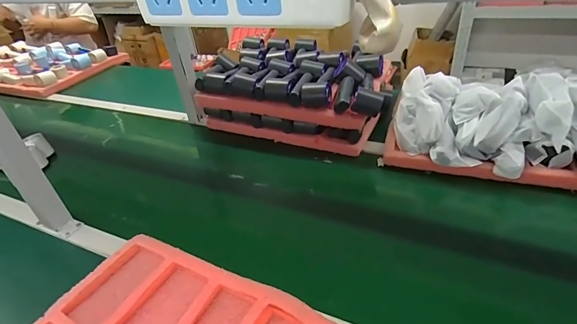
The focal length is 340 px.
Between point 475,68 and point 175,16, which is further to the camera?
point 475,68

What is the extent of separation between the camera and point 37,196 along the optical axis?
63.3 centimetres

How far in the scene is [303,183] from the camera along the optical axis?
83.6cm

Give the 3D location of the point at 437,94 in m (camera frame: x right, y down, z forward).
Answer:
(0.311, -0.141, 0.718)

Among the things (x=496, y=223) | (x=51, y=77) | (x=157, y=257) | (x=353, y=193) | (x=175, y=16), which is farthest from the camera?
(x=51, y=77)

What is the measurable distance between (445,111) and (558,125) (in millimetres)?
186

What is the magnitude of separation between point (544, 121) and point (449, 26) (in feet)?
6.524

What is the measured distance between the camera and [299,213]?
0.664 meters

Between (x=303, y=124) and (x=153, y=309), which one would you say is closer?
(x=153, y=309)

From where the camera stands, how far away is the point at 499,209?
68.9 centimetres

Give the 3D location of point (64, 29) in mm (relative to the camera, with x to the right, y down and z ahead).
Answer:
(-1332, -790, 2039)

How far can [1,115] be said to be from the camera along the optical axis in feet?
1.797

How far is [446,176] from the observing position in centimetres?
70.9

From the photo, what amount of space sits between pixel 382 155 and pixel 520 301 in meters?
0.347

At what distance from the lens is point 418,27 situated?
8.387 ft

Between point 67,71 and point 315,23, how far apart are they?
1.494 meters

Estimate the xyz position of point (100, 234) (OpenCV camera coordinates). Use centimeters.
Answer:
(-35.5, 13.7, 64.7)

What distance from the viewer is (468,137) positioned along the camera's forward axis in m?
0.656

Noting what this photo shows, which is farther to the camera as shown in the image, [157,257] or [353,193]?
[353,193]

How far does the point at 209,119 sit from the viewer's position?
93.1 centimetres

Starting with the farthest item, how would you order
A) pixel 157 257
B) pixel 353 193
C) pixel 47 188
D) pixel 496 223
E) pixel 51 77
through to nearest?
pixel 51 77 → pixel 353 193 → pixel 496 223 → pixel 47 188 → pixel 157 257

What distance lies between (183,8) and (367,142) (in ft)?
1.942

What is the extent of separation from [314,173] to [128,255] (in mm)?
438
